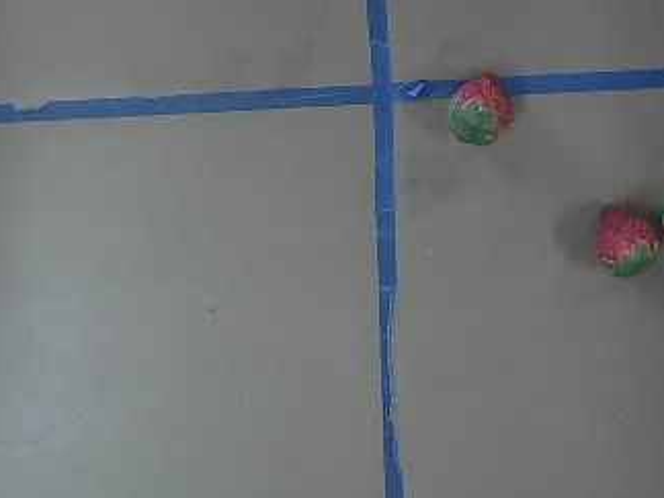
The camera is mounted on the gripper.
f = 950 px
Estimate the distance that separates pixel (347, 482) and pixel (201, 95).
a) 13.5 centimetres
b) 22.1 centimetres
b

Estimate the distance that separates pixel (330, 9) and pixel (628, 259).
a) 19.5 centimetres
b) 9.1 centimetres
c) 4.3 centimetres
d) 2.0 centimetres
a

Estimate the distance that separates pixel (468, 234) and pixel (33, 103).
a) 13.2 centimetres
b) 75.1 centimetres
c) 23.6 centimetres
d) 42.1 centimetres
c

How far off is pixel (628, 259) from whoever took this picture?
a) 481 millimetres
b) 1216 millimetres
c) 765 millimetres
a

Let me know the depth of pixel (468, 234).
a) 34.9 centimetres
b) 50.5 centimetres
b

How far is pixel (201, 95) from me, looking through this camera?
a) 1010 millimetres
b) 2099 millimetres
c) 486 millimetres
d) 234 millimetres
c

